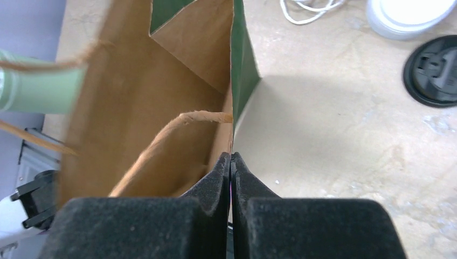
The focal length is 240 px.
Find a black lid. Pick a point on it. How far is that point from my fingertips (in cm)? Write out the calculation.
Where the fingertips would meet: pixel (230, 157), depth: about 15.0 cm
Black lid: pixel (430, 66), depth: about 29.0 cm
Forward = object depth - fingertip depth = 29.0 - 15.0 = 14.0 cm
Right of the fingertips: about 25.0 cm
Down from the fingertips: about -9.9 cm
Straight-line distance = sqrt(forward^2 + right^2 + down^2) = sqrt(14.0^2 + 25.0^2 + (-9.9)^2) = 30.3 cm
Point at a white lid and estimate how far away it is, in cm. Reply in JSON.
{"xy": [407, 12], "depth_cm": 27.6}
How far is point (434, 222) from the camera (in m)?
0.304
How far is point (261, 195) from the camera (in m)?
0.081
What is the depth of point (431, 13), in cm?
26.8
